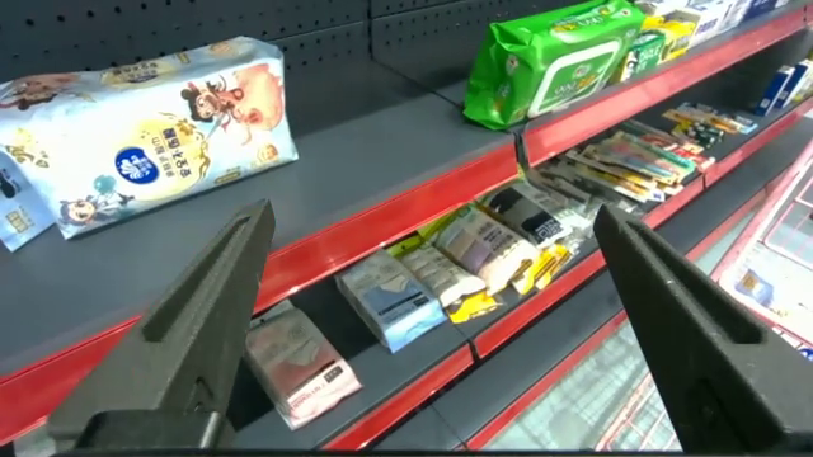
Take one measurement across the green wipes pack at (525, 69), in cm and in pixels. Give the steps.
True span ≈ 20.1 cm
Endpoints: (468, 83), (631, 44)
Span in the image = √((631 - 468)² + (83 - 44)²) = 168 px
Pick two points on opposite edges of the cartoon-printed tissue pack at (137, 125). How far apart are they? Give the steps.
True span ≈ 12.2 cm
Endpoints: (126, 65), (153, 209)
Span in the image = √((153 - 126)² + (209 - 65)²) = 147 px
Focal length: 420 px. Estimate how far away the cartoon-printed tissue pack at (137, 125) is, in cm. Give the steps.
Depth = focal length · true span / span in the image = 420 · 12.2 / 147 = 34.9 cm
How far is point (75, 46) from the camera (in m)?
0.459
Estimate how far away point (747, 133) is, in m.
1.249
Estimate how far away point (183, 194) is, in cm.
38.5
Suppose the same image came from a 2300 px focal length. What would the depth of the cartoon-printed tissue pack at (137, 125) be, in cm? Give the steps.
Depth = focal length · true span / span in the image = 2300 · 12.2 / 147 = 190.9 cm
